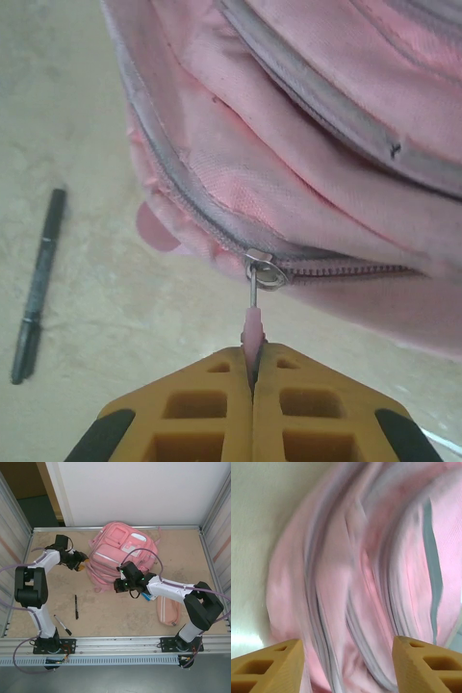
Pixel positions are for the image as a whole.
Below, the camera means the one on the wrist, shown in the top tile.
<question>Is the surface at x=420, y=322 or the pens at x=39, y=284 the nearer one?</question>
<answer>The surface at x=420, y=322 is nearer the lens.</answer>
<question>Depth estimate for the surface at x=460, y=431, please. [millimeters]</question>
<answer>Looks like 137 mm.</answer>
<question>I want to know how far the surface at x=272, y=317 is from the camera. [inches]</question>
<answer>I'd estimate 7.2 in.</answer>
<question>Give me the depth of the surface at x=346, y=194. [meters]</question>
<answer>About 0.125 m.</answer>
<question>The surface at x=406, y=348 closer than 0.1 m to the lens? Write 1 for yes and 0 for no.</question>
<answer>0</answer>
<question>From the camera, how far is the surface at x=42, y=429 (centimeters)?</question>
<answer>Roughly 26.4 cm.</answer>
